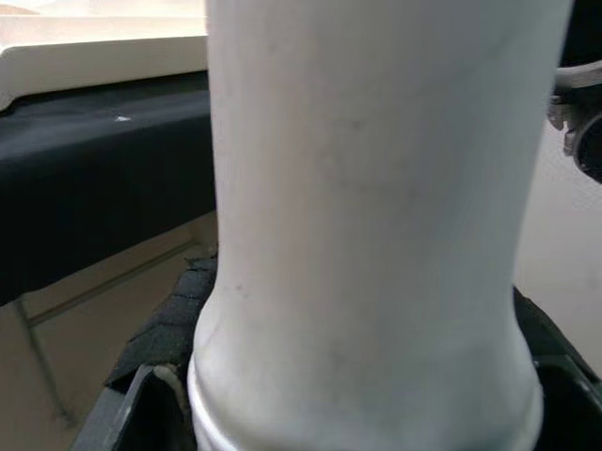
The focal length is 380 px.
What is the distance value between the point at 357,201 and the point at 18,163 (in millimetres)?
248

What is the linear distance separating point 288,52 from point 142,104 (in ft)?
0.933

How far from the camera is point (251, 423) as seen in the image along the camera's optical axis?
57 millimetres

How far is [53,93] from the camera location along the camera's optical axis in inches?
11.21

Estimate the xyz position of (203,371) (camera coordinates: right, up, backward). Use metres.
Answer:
(-0.016, -0.023, -0.062)

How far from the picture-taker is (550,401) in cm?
6.3

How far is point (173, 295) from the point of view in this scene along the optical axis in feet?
0.250

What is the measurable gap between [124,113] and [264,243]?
0.270 meters

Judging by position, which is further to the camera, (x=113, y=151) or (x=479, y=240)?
(x=113, y=151)

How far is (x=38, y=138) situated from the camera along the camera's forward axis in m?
0.242

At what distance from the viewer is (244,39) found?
56mm

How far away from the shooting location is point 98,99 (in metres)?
0.290

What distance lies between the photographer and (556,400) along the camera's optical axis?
0.206 feet

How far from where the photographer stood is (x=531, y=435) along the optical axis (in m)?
0.062

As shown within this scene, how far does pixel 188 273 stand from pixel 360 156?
4.8 cm

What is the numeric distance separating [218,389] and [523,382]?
4.9cm

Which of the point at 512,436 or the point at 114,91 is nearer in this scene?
the point at 512,436

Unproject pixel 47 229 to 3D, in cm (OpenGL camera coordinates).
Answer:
(-16.5, -0.2, -24.9)

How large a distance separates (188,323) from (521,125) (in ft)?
0.206

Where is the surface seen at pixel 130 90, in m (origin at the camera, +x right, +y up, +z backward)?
(-0.140, 0.110, -0.311)
